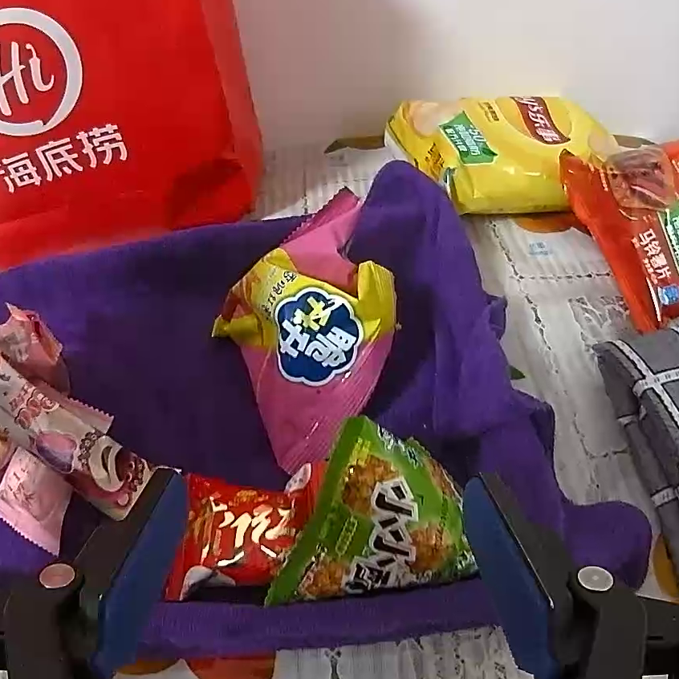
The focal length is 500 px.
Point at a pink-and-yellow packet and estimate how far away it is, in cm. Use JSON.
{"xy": [308, 351], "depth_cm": 19.5}
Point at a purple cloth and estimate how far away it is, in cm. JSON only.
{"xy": [156, 319], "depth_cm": 27.4}
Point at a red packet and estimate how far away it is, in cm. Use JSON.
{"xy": [236, 535], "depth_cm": 17.4}
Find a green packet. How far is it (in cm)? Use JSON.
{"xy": [372, 519], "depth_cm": 14.8}
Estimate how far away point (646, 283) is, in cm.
22.7
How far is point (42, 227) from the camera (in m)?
0.301
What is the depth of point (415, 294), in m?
0.261
